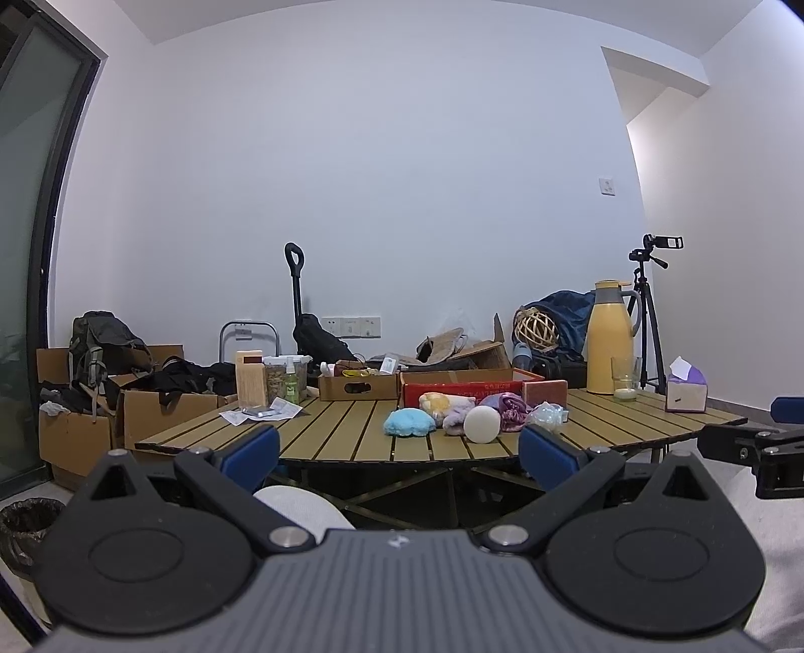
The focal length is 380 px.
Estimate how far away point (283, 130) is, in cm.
161.6
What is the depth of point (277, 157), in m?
1.62
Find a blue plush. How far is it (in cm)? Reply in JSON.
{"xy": [403, 422], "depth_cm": 65.4}
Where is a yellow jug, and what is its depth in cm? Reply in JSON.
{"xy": [609, 334], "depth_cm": 88.8}
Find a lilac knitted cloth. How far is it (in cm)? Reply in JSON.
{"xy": [509, 404], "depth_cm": 65.9}
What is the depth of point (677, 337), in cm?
241.4
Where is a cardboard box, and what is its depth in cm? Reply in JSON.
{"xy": [478, 384], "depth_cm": 80.9}
